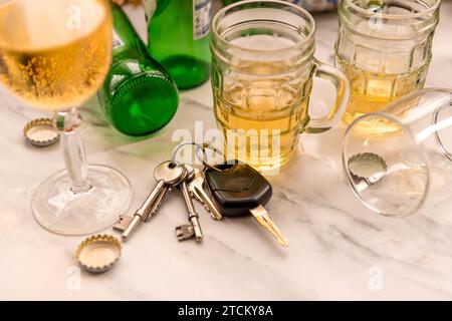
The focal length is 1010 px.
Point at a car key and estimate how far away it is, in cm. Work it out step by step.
Location: (242, 194)
Opposite edges: (207, 169), (287, 240)
Size in the image = √((287 − 207)² + (240 − 169)²) = 107 px
Real size ≈ 7.4 cm
Distance from the camera = focal length × real size ÷ size in the image = 1010 × 7.4 ÷ 107 = 69.9 cm
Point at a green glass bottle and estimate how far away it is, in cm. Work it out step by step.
Location: (136, 84)
Opposite edges: (116, 5), (148, 134)
Size in the image = √((148 − 116)² + (134 − 5)²) = 133 px
Real size ≈ 9.8 cm
Distance from the camera = focal length × real size ÷ size in the image = 1010 × 9.8 ÷ 133 = 74.4 cm
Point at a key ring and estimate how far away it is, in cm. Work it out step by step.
Location: (197, 153)
Opposite edges: (173, 149), (225, 157)
Size in the image = √((225 − 173)² + (157 − 149)²) = 53 px
Real size ≈ 3.9 cm
Distance from the camera = focal length × real size ÷ size in the image = 1010 × 3.9 ÷ 53 = 74.3 cm
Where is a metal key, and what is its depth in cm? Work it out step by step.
Location: (158, 193)
Opposite edges: (121, 236), (178, 166)
Size in the image = √((178 − 121)² + (236 − 166)²) = 90 px
Real size ≈ 6.4 cm
Distance from the camera = focal length × real size ÷ size in the image = 1010 × 6.4 ÷ 90 = 71.8 cm
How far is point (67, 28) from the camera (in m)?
0.613
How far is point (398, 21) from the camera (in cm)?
71.6
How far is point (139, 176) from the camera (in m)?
0.729
